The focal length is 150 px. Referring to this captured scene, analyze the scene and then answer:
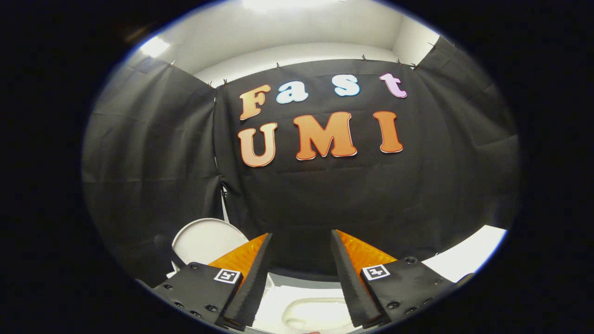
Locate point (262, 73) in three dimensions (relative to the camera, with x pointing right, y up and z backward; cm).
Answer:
(-35.9, 105.6, -107.3)

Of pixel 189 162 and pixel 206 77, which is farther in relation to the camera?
pixel 206 77

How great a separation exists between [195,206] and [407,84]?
1.960 metres

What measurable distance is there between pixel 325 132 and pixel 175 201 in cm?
108.7

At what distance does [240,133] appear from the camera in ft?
3.562

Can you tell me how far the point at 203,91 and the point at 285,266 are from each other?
1988mm

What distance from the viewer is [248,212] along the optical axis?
119.7cm

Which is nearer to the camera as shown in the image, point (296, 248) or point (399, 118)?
point (399, 118)

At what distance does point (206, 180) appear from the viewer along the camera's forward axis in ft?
3.274

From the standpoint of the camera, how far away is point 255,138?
41.35 inches

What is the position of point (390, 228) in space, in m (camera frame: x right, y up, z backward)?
(0.614, -0.442, -0.856)

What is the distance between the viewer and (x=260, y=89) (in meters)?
1.058

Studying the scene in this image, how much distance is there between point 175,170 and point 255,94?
90.5 centimetres

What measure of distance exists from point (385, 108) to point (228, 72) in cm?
156.5

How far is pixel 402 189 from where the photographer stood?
2.720 ft

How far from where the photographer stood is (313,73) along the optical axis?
97.9 centimetres

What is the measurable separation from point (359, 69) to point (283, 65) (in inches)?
27.46

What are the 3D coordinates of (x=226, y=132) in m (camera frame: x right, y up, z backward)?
(-0.627, 0.385, -1.118)

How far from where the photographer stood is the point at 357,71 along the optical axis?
905mm

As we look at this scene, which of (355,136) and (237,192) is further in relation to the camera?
(237,192)

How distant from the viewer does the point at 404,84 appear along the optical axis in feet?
2.675
